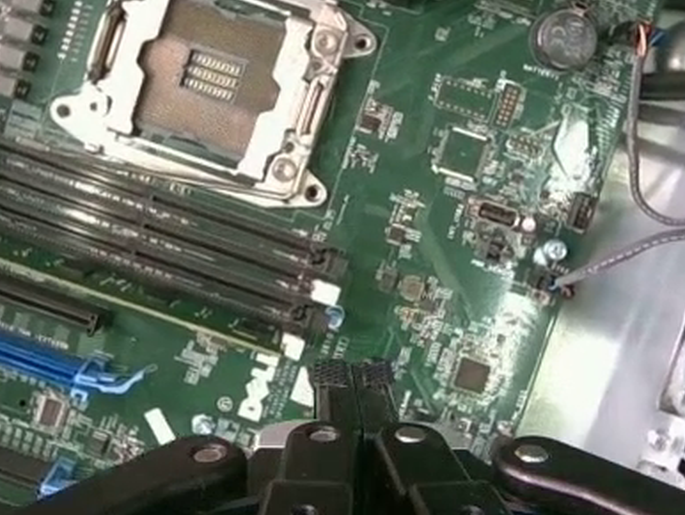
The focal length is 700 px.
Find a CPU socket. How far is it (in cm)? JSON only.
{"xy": [204, 91], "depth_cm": 24.8}
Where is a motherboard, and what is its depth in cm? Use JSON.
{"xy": [133, 128], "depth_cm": 24.7}
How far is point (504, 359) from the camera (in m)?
0.249
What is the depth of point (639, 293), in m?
0.262
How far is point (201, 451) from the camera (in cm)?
10.1
